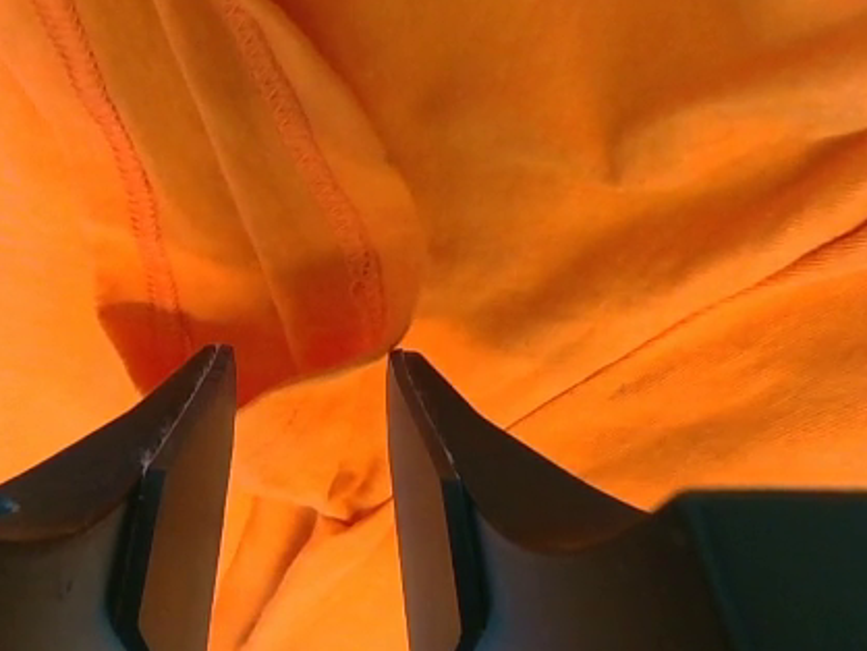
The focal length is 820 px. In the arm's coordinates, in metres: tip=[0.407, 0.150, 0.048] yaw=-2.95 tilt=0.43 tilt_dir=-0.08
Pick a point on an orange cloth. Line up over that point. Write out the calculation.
Orange cloth: at (561, 83)
Where the gripper would land: (352, 290)
Gap right in the picture ≈ 0.030 m
Gap up in the picture ≈ 0.052 m
Picture right, in the arm's axes = (cos(yaw), sin(yaw)) = (cos(-2.95), sin(-2.95)) = (-0.982, -0.190)
Picture up, in the arm's axes = (-sin(yaw), cos(yaw)) = (0.190, -0.982)
Move = gap right × picture right + gap up × picture up = 0.030 × (-0.982, -0.190) + 0.052 × (0.190, -0.982) = (-0.020, -0.057) m
Target = tip + move = (0.407, 0.150) + (-0.020, -0.057) = (0.387, 0.093) m
Distance to move = √((-0.020)² + (-0.057)²) = 0.060 m
Lined up before the move (within 0.02 m)? 0.060 ≥ 0.02, so no
